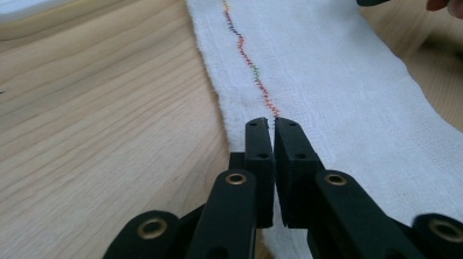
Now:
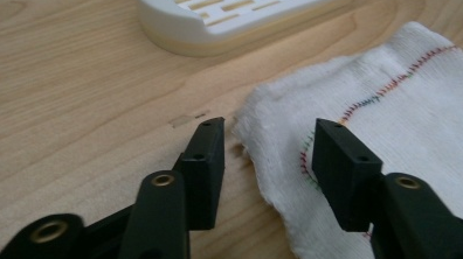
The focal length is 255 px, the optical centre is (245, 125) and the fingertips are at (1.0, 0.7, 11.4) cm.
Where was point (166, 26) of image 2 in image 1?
out of view
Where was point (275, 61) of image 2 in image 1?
[91, 37]
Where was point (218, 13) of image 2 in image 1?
out of view
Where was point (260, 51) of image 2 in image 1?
[73, 29]
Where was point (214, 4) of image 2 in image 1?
out of view
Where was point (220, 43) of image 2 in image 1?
[17, 24]
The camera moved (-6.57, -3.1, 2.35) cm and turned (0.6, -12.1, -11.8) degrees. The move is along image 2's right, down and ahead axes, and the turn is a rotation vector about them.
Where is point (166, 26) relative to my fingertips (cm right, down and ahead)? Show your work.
In image 1: out of view, so can't triangulate
Depth ≈ 12.6 cm
Right of the camera = (x - centre x) · depth / focal length = (166 - 245) · 12.6 / 255 = -3.9 cm
Down from the camera = (y - centre y) · depth / focal length = (26 - 125) · 12.6 / 255 = -4.9 cm
From the fingertips = (right, down, depth) - fingertips = (-3.9, -4.9, 12.6) - (1.0, 0.7, 11.4) = (-4.9, -5.6, 1.2) cm
Would closing now pinch that exact spot? no
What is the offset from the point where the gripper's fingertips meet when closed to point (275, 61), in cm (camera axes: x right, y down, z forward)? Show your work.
In image 1: (91, 37)
Lens distortion: small
Corrected for the turn = (91, 37) rotated by (-0.6, 12.1, 11.8) degrees = (175, 26)
Parallax in x = 175 - 275 = -100 px
Pixels from centre = 175 - 245 = -70 px
Depth = (focal length · move right - pixels from centre · move ahead) / parallax = (255 · (-6.57) - (-70) · 2.35) / (-100) = (-1675.35 - (-164.5)) / (-100) = -1510.85 / (-100) = 15.1 cm
Right of the camera = (x - centre x) · depth / focal length = (275 - 245) · 15.1 / 255 = 1.8 cm
Down from the camera = (y - centre y) · depth / focal length = (61 - 125) · 15.1 / 255 = -3.8 cm
From the fingertips = (right, down, depth) - fingertips = (1.8, -3.8, 15.1) - (1.0, 0.7, 11.4) = (0.8, -4.5, 3.7) cm
Would closing now pinch that exact spot? no
